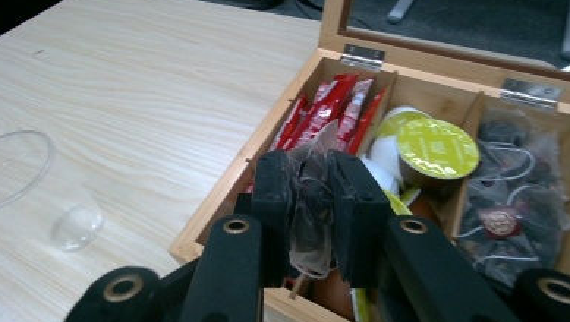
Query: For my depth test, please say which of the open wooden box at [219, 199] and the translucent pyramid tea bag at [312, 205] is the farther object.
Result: the open wooden box
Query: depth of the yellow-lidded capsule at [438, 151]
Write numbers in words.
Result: twenty-one centimetres
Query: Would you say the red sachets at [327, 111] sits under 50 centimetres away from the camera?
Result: yes
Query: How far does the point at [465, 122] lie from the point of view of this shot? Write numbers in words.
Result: twenty-eight centimetres
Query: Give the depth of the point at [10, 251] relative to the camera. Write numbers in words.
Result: twenty-eight centimetres
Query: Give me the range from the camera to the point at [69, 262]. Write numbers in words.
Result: twenty-seven centimetres
